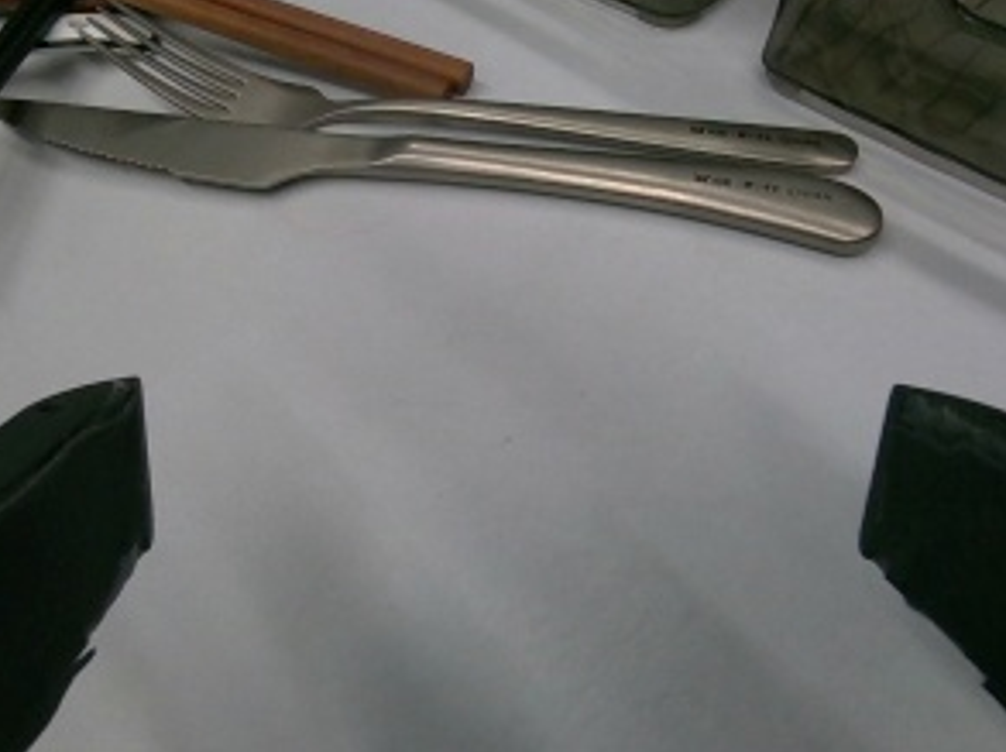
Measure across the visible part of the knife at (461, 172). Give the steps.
Physical span ≈ 21.7 cm
Edges: (3, 122), (880, 219)
Span in the image = √((880 - 3)² + (219 - 122)²) = 882 px
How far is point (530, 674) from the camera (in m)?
0.114
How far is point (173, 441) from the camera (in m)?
0.144
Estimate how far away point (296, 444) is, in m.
0.141
